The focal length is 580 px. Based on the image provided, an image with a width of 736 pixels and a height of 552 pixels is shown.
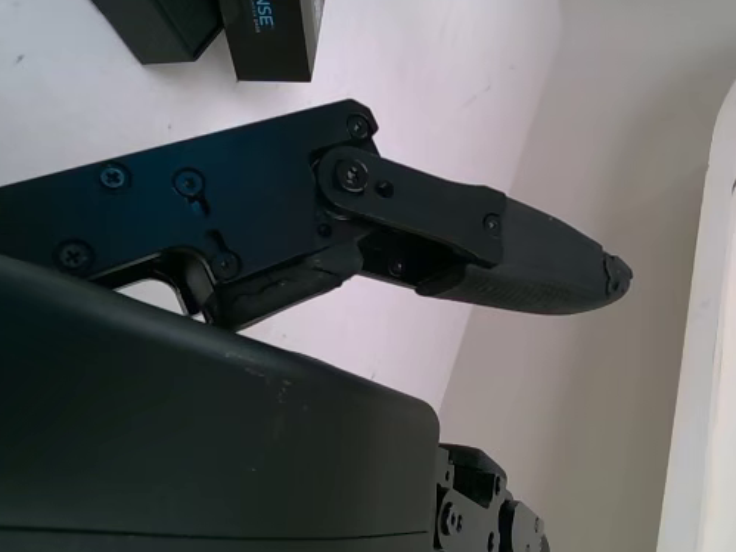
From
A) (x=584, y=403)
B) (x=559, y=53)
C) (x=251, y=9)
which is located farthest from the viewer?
(x=559, y=53)

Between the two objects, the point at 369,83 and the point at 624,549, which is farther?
the point at 624,549

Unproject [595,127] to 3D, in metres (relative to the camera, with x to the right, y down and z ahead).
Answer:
(0.331, -0.216, 0.823)

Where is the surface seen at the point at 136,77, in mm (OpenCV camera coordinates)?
(-114, -98, 288)

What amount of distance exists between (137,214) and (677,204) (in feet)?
2.532

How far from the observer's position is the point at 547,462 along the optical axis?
0.633 meters

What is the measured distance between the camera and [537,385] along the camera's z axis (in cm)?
67.6

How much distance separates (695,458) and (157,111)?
0.474 meters

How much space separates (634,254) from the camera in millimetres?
707

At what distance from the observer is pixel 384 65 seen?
1.580ft

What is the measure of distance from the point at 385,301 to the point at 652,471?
33.2cm

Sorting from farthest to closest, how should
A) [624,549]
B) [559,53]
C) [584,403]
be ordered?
1. [559,53]
2. [584,403]
3. [624,549]

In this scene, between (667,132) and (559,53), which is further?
(559,53)

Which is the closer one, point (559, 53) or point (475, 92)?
point (475, 92)

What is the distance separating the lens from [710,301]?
1.724ft

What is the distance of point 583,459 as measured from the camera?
24.42 inches

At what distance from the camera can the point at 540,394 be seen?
0.671 meters

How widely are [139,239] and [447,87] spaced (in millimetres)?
557

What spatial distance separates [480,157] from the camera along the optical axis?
700 mm

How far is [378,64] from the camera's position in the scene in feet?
1.549

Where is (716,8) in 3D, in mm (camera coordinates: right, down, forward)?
(530, -408, 841)

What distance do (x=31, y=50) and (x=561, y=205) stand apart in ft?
2.210

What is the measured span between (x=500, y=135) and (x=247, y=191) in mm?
707
